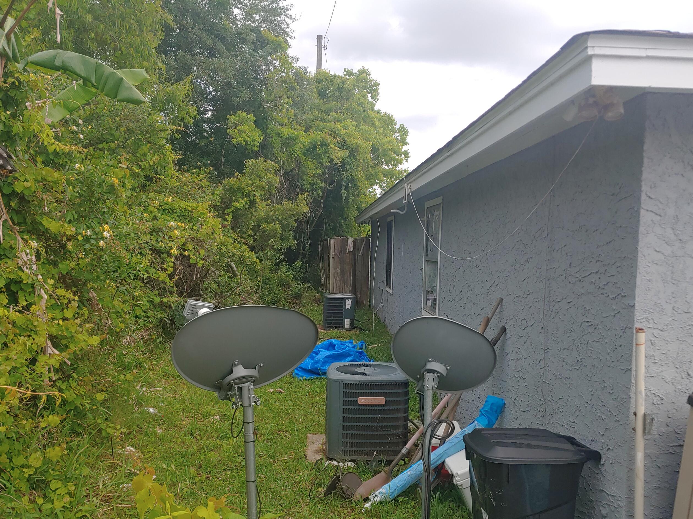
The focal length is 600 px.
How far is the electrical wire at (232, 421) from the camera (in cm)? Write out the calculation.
Edge pixels: (236, 407), (236, 438)
True size ≈ 16.1 cm
Size in the image = 438 - 407 = 31 px
Distance from the camera = focal length × true size / size in the image = 600 × 16.1 / 31 = 311.6 cm
